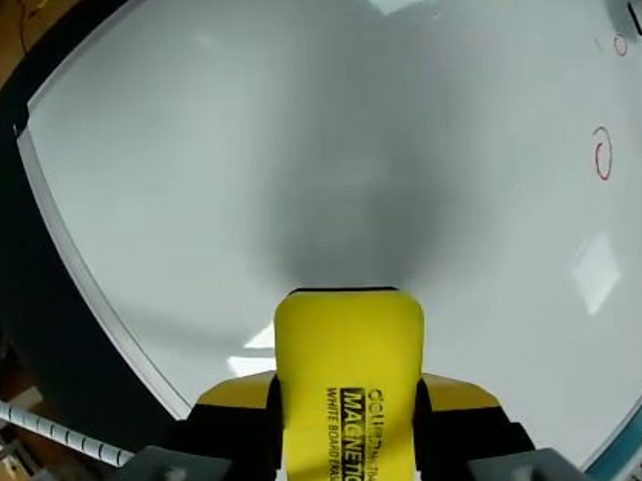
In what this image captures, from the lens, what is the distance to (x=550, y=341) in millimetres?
178

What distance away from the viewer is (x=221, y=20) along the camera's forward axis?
16.8cm

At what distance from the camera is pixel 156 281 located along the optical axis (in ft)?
0.570

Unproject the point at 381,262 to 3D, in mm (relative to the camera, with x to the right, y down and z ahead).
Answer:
(33, 12, 175)

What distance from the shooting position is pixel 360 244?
17.4 cm

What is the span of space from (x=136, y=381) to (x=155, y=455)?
0.154 meters

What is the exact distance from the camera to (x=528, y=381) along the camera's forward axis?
179 millimetres

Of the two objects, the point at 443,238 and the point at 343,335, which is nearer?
the point at 343,335

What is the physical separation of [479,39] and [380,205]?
139 millimetres

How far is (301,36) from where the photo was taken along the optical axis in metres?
0.170

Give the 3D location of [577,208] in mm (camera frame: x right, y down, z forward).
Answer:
(180, -22, 176)

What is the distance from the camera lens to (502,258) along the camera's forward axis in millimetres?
176

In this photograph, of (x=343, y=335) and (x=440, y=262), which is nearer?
(x=343, y=335)

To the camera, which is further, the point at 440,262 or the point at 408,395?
the point at 440,262

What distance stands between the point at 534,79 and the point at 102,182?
0.299 meters

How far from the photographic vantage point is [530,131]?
0.569 feet

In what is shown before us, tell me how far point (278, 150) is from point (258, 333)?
102 millimetres
